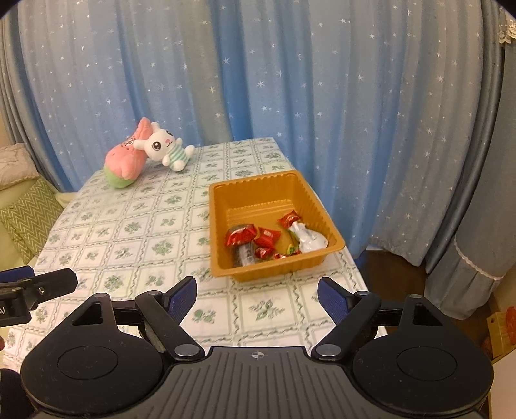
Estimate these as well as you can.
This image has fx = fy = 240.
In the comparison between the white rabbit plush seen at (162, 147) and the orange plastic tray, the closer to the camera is the orange plastic tray.
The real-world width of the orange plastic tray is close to 21.7 cm.
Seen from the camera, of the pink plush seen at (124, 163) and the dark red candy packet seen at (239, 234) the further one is the pink plush.
